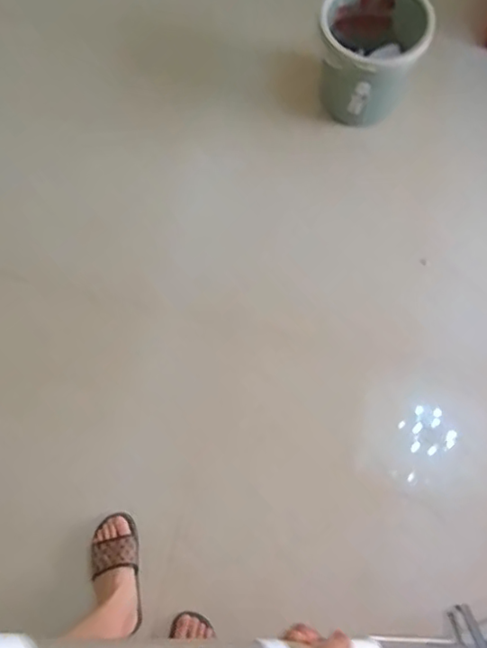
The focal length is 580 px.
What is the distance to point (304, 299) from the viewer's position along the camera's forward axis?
1749mm

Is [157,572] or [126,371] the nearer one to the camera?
[157,572]

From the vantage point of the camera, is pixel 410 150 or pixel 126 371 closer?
pixel 126 371

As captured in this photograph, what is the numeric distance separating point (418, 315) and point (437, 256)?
0.668 feet

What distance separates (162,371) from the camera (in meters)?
1.52

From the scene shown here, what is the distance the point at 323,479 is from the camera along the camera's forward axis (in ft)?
4.47

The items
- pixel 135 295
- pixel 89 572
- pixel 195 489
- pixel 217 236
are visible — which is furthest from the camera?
pixel 217 236

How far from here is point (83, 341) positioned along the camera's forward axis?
1512mm

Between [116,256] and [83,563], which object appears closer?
[83,563]

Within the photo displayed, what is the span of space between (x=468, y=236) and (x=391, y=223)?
246 millimetres

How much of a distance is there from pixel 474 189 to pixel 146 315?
42.64 inches

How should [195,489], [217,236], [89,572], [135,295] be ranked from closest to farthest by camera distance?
[89,572]
[195,489]
[135,295]
[217,236]

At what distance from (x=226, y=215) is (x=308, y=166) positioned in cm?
29.7

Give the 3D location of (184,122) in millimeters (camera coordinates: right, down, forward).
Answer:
(-183, -621, 1828)

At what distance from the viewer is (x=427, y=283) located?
6.045 ft

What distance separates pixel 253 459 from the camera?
1420 millimetres

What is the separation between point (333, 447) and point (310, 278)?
1.870 feet

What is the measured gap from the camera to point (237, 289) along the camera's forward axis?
5.513 feet

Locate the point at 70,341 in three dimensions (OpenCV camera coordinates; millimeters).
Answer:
(-447, 46, 1522)

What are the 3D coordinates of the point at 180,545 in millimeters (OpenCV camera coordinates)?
(-147, 517, 1344)

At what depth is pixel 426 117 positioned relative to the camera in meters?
1.76

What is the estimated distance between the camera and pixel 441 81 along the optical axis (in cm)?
195.0

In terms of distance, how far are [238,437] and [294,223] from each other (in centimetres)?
72.6
